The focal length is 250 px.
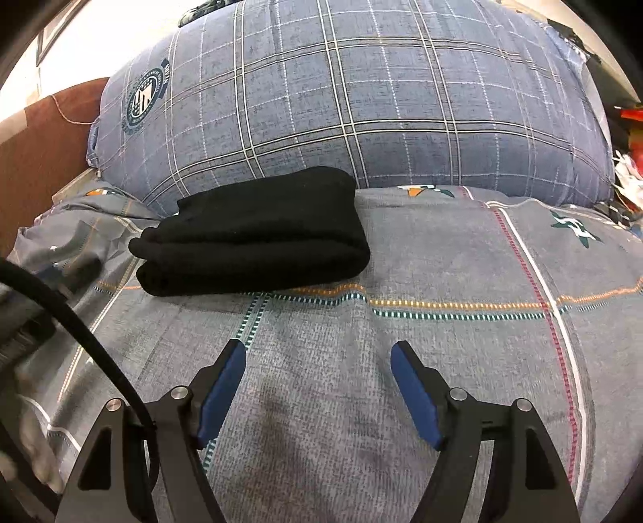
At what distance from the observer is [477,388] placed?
10.5cm

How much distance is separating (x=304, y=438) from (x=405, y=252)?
15.9cm

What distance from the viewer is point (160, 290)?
0.659 feet

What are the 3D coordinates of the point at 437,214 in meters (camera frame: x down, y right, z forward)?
(-0.067, 0.129, 0.239)

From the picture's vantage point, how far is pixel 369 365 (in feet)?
0.418

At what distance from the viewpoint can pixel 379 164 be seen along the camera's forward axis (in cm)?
33.4

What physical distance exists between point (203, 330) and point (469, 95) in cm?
45.7

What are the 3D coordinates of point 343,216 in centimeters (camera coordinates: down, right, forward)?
(-4.1, 1.8, 16.5)

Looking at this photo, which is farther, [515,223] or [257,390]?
[515,223]

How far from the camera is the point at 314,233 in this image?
154 millimetres

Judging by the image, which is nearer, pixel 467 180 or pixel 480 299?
pixel 480 299

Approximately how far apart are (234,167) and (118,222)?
0.257 meters

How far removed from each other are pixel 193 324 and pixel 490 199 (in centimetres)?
38.6

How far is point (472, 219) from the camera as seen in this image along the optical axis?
8.51 inches

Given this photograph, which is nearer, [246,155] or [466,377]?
[466,377]

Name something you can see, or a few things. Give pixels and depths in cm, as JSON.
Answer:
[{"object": "pillow", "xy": [362, 105], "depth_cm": 29.2}]

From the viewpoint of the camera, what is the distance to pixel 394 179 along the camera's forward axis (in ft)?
1.136

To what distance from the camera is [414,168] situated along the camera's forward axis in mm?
329
